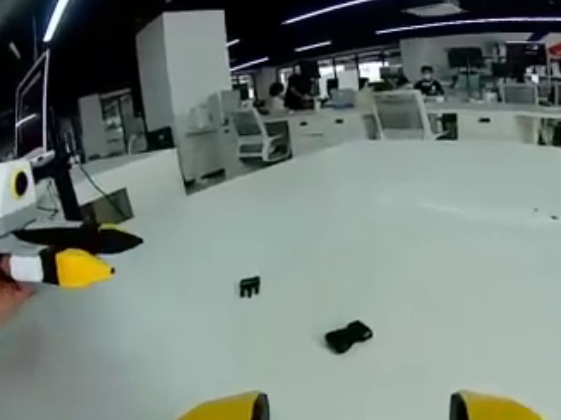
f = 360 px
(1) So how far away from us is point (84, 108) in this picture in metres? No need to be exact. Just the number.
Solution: 5.2
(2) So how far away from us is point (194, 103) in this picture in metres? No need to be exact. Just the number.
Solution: 4.9
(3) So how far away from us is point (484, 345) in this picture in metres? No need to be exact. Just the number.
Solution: 0.2
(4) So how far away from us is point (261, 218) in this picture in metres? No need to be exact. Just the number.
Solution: 0.6
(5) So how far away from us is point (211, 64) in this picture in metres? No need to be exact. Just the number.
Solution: 4.9
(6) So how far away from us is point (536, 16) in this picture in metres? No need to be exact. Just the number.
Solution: 3.7
